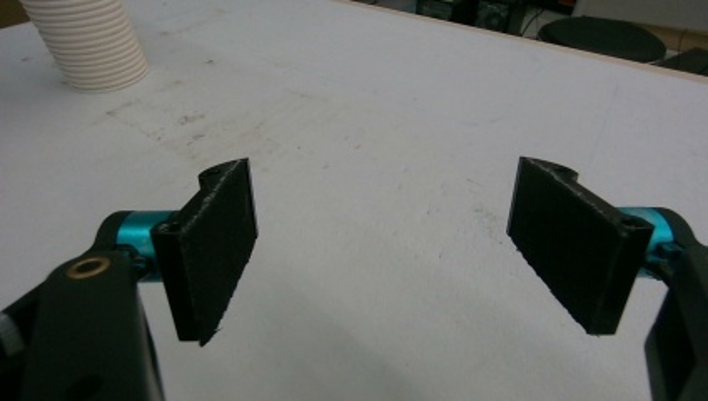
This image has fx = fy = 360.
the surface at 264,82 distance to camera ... 35 cm
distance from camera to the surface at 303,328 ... 17 cm
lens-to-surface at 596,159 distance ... 26 cm
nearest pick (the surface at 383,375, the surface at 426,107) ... The surface at 383,375
